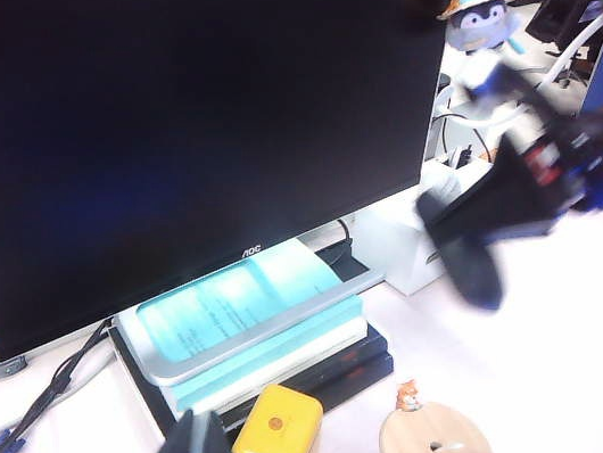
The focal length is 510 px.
The distance from the fingertips to the monitor at (118, 118) is 34.7cm.
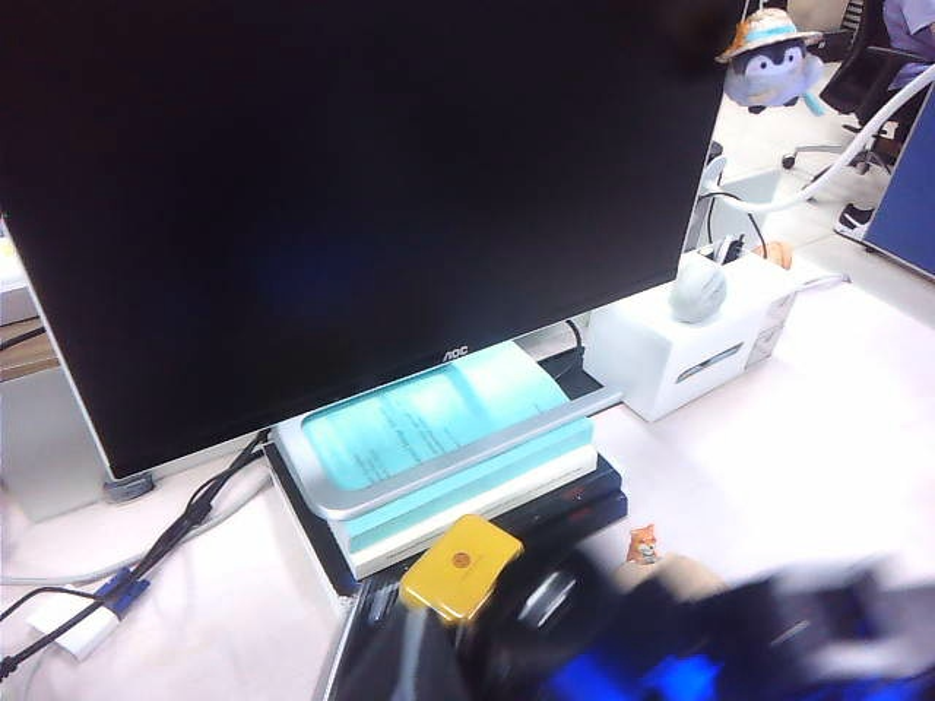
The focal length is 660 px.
The distance from the fingertips to the monitor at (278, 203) is 35.1cm.
